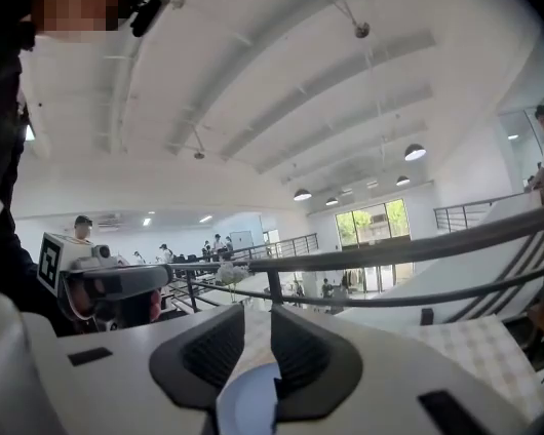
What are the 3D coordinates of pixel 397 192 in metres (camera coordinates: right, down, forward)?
(5.246, -1.120, 5.634)

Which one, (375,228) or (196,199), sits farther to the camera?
(375,228)

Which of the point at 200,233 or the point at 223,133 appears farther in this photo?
the point at 200,233

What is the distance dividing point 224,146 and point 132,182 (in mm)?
2416

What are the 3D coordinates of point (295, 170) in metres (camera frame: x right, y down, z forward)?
(0.892, -1.789, 5.885)

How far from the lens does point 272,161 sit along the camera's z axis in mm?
5099

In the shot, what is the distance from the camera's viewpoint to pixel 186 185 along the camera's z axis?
11.547 feet

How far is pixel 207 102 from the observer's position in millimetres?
2278

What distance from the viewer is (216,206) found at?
160.41 inches

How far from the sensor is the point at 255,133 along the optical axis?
3.529m

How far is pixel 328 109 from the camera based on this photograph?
3.211 m

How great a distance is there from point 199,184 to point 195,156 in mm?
1380

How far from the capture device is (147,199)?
9.012 ft

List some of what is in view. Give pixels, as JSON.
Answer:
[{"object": "blue plate", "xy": [248, 406]}]

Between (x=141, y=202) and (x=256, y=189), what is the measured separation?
3.511 metres

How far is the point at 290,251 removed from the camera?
20.464ft

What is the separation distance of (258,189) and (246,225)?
67.56 inches

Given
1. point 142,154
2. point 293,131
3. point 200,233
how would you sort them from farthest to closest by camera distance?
point 200,233, point 293,131, point 142,154
